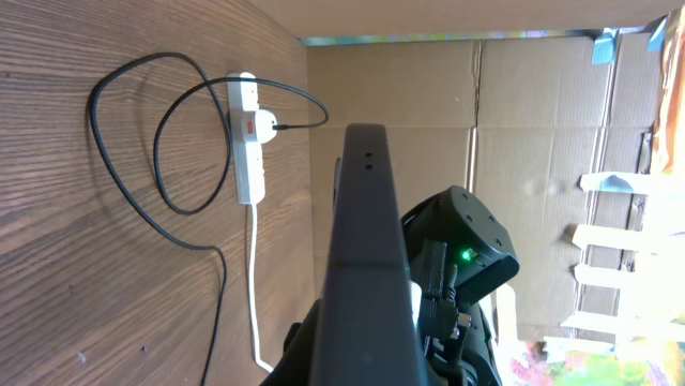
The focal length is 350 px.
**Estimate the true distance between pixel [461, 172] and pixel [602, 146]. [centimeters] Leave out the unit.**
33.9

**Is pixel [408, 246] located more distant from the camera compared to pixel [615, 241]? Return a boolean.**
False

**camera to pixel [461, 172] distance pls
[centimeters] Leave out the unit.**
93.2

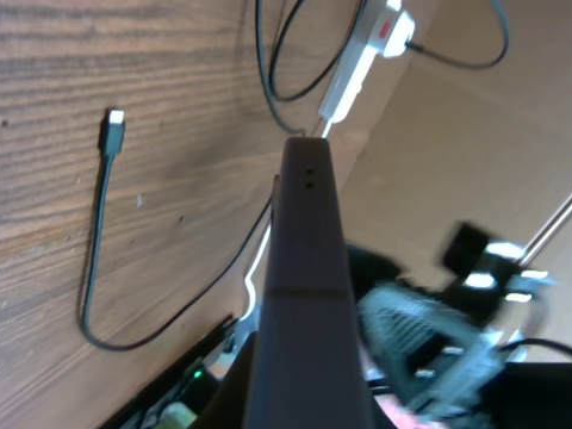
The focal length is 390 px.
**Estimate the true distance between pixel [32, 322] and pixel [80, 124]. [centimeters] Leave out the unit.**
14.9

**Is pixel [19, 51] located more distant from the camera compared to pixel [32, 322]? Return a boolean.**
False

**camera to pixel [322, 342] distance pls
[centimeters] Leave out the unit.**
6.5

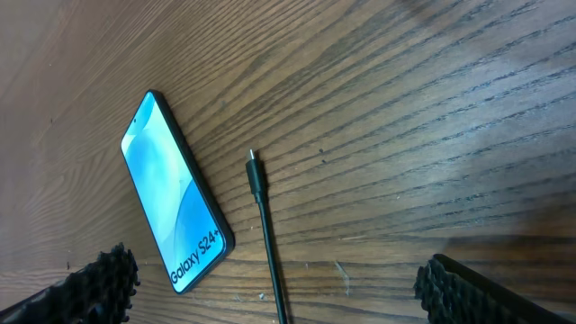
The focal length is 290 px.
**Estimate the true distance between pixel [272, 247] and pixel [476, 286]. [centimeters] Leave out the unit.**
11.5

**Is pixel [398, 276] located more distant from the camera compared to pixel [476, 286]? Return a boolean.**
True

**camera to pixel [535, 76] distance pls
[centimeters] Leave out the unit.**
10.6

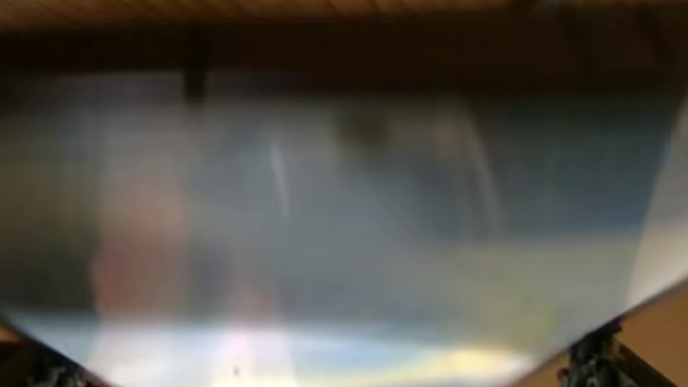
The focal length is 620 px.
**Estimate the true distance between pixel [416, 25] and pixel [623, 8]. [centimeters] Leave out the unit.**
9.7

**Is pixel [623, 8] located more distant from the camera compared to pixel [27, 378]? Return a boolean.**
True

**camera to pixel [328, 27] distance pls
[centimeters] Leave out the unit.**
21.0

